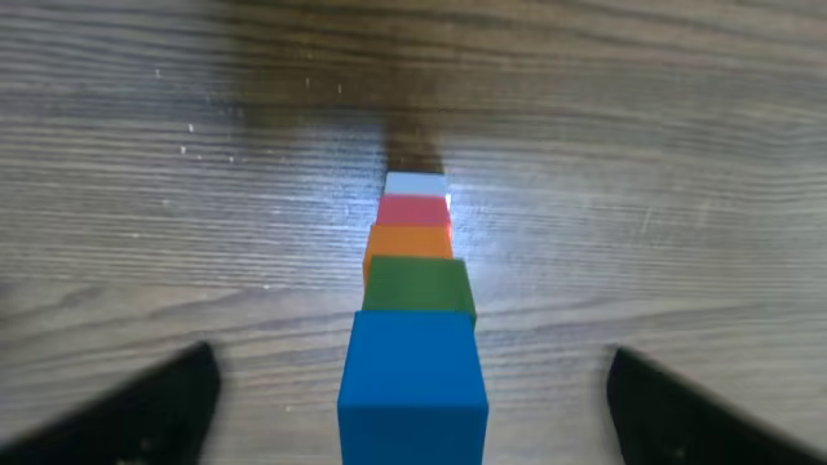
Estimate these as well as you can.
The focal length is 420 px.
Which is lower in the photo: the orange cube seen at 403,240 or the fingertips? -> The fingertips
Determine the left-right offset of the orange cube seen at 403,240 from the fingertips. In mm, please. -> Left 3 mm
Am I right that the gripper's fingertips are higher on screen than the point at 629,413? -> Yes
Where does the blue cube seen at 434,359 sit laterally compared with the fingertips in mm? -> Right 5 mm
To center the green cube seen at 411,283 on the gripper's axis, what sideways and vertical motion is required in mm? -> Left 1 mm, then up 13 mm
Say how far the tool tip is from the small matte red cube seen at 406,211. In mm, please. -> 63 mm
